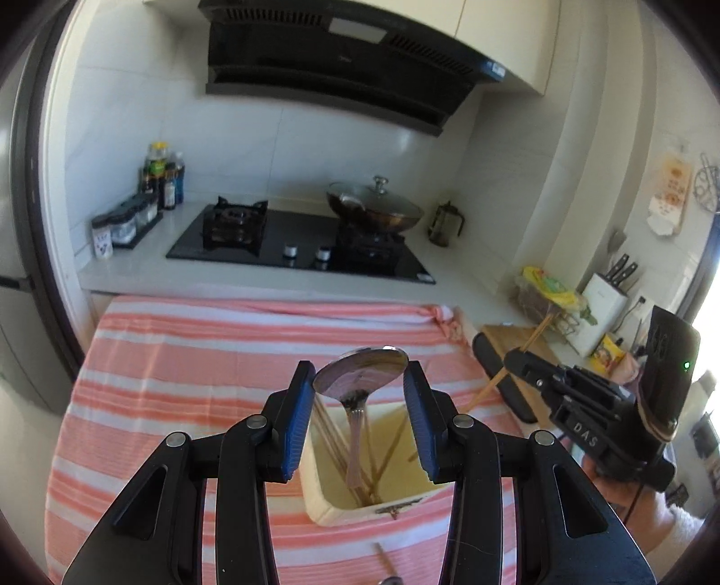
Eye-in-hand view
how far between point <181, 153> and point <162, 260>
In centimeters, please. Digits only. 53.8
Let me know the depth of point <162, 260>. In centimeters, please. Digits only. 55.8
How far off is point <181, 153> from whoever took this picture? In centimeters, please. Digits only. 78.6
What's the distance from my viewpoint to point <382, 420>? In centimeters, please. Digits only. 33.6
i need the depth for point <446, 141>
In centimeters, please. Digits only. 101.2
